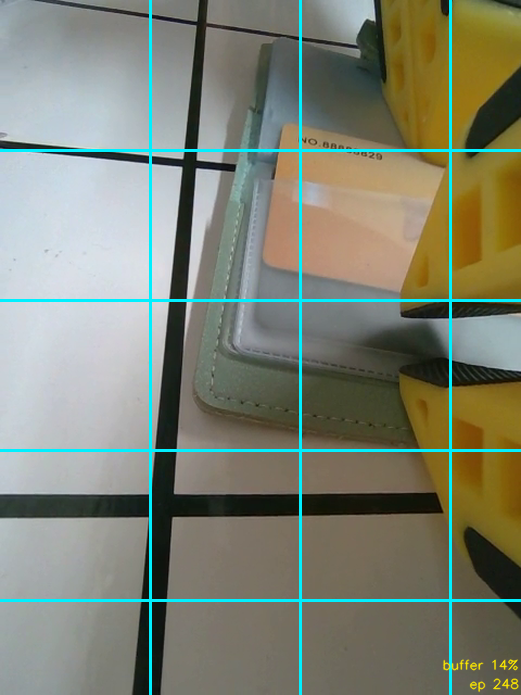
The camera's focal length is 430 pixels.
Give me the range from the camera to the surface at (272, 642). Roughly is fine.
The depth is 7 centimetres.
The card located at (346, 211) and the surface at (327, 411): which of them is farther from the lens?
The card located at (346, 211) is more distant.
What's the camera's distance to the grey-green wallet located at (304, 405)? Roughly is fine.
About 9 centimetres.
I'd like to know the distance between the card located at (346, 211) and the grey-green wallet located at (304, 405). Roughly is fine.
Roughly 6 centimetres in a straight line.
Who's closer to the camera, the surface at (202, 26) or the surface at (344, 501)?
Going with the surface at (344, 501).
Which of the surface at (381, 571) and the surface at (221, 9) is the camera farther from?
That's the surface at (221, 9).
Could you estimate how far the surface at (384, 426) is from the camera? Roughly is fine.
It's 9 centimetres away.
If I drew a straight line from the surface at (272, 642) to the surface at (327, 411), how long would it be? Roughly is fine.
Around 4 centimetres, point to point.
